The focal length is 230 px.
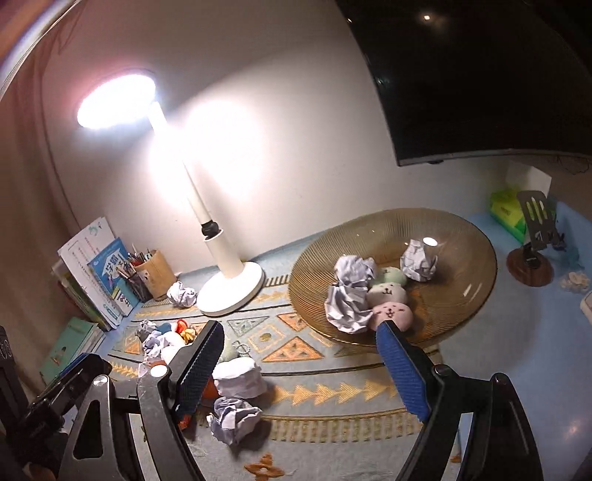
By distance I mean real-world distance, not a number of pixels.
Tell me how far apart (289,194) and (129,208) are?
1.559 feet

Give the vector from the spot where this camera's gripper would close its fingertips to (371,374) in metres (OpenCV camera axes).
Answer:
(0.079, 0.086, 0.091)

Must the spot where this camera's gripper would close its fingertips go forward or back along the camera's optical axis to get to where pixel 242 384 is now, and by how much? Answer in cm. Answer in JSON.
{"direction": "forward", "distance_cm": 9.0}

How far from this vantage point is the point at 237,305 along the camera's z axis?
400 millimetres

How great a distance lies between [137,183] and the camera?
467mm

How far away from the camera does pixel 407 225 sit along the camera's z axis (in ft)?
1.13

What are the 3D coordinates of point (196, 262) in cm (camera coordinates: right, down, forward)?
(-27.6, -0.1, 57.6)

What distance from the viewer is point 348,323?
252 millimetres

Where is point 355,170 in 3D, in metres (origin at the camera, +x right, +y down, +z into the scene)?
(0.105, -0.172, 0.393)

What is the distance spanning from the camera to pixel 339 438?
6.70 inches

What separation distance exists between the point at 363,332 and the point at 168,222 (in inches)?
20.75

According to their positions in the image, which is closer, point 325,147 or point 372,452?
point 372,452

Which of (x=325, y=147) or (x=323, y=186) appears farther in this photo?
(x=323, y=186)

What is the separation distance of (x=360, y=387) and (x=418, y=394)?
0.569 ft

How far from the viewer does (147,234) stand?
1.808 feet

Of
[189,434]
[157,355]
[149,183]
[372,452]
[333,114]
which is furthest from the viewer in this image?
[149,183]

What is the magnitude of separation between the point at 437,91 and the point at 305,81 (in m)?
0.23

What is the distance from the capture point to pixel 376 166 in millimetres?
381

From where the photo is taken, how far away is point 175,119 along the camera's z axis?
1.211ft

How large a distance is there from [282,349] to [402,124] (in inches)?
13.72

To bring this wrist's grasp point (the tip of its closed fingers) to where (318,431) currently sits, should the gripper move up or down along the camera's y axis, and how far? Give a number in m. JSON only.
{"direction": "down", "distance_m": 0.133}

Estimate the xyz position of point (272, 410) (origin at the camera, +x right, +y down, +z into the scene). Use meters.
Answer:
(-0.029, 0.168, 0.219)

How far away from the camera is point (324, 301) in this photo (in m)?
0.31

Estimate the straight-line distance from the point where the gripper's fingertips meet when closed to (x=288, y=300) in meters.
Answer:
0.25

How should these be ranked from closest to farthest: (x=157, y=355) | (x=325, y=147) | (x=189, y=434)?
1. (x=189, y=434)
2. (x=157, y=355)
3. (x=325, y=147)

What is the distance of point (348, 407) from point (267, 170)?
41.2 centimetres

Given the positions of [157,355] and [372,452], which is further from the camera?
[157,355]
